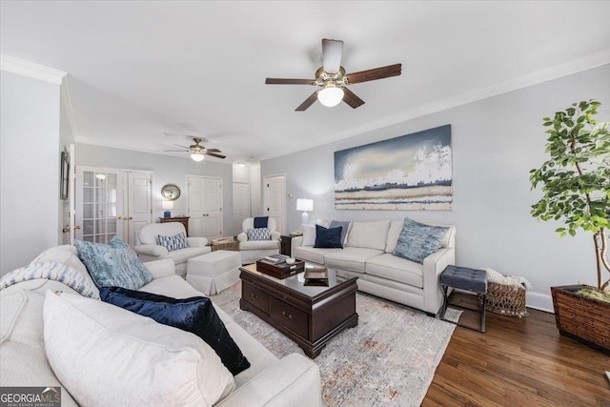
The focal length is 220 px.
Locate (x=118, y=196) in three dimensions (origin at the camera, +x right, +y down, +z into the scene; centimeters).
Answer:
(-408, -15, 487)

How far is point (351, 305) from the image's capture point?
7.06ft

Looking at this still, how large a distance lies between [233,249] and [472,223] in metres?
4.93

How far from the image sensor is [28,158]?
2.21 meters

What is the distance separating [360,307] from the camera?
2.60m

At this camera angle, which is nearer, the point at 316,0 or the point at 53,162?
the point at 316,0

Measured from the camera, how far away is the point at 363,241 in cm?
354

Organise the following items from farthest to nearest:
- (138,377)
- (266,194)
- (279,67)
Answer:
(266,194)
(279,67)
(138,377)

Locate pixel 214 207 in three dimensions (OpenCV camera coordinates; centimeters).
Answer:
(-263, 11, 650)

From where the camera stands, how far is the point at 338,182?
173 inches

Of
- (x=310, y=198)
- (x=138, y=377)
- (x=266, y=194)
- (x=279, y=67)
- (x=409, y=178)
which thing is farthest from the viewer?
(x=266, y=194)

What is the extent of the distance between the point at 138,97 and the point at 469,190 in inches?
176

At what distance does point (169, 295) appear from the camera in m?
1.86

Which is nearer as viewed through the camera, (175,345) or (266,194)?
(175,345)

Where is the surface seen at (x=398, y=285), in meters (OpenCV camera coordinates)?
(1.07, 0.94, 2.55)

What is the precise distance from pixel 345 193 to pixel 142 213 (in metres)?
4.68

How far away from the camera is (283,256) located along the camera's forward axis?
104 inches

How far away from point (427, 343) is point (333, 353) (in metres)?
0.84

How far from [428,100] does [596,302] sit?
2.64 m

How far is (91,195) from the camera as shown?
4574mm

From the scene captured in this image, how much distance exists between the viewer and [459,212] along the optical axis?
3.01 m

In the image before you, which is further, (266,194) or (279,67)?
(266,194)

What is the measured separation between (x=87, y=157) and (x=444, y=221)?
21.8 ft
